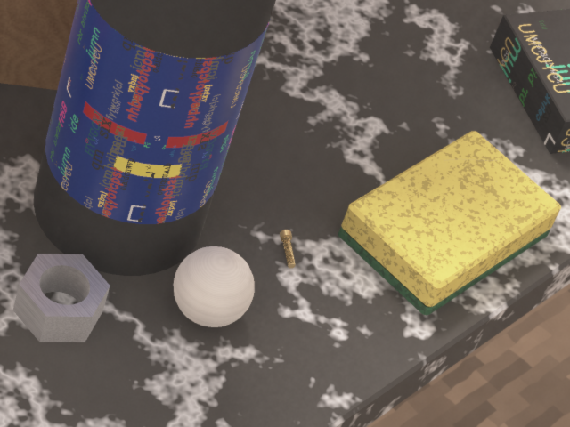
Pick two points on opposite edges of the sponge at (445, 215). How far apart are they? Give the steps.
Real size ≈ 7.0 cm
Edges: (413, 166), (486, 276)
Size in pixels = √((486 - 413)² + (276 - 166)²) = 132 px
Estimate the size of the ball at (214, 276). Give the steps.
Real size ≈ 3.9 cm
Edges: (214, 246), (214, 326)
Size in pixels = 326 - 246 = 80 px
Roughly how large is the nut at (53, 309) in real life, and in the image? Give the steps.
Real size ≈ 4.7 cm
Edges: (37, 338), (84, 257)
Size in pixels = √((84 - 37)² + (338 - 257)²) = 94 px
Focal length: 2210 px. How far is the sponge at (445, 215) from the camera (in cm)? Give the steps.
Distance from the camera = focal length × real size / size in pixels = 2210 × 7.0 / 132 = 117.2 cm
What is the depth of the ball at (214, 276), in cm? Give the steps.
Distance from the camera = focal length × real size / size in pixels = 2210 × 3.9 / 80 = 107.7 cm
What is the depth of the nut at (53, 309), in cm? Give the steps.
Distance from the camera = focal length × real size / size in pixels = 2210 × 4.7 / 94 = 110.5 cm
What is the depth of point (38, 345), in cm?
106.0
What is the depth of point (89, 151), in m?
1.047
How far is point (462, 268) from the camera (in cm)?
112.5
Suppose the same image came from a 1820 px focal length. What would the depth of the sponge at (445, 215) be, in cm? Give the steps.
Distance from the camera = focal length × real size / size in pixels = 1820 × 7.0 / 132 = 96.5 cm
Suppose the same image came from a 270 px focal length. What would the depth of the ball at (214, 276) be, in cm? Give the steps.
Distance from the camera = focal length × real size / size in pixels = 270 × 3.9 / 80 = 13.2 cm
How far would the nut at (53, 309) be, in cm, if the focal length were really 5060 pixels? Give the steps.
Distance from the camera = focal length × real size / size in pixels = 5060 × 4.7 / 94 = 253.0 cm
